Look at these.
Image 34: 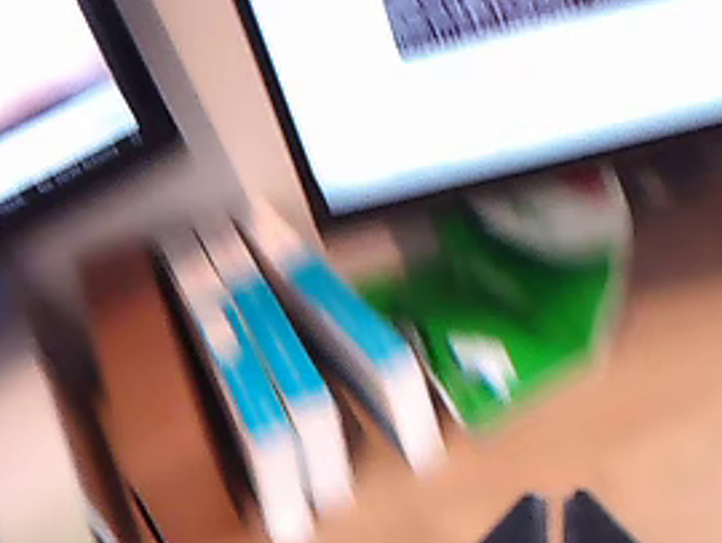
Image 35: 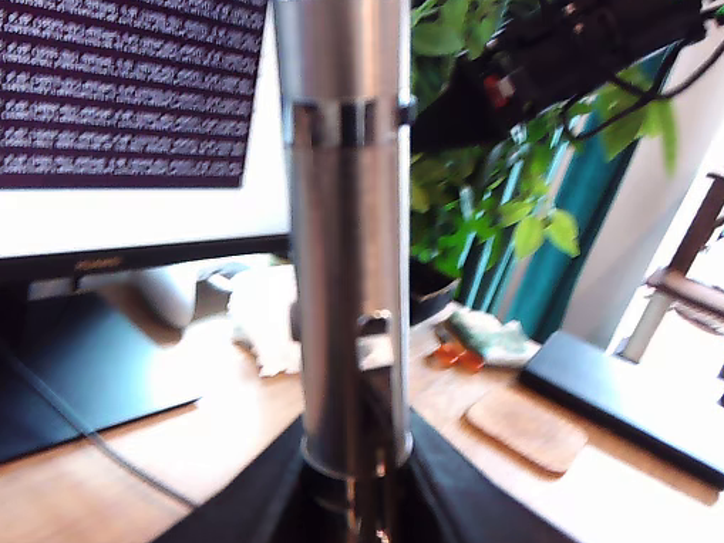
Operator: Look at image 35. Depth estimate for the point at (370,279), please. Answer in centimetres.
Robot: 8.3 cm from the camera.
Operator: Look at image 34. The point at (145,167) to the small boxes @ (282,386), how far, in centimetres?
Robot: About 9.9 cm, straight-line.
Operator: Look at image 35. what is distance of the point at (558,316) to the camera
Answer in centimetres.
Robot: Around 221.7 cm.
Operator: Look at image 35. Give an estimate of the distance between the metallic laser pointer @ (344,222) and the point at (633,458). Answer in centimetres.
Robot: Around 64.9 cm.
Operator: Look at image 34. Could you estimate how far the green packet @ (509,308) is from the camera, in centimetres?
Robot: I'd say 52.1 cm.
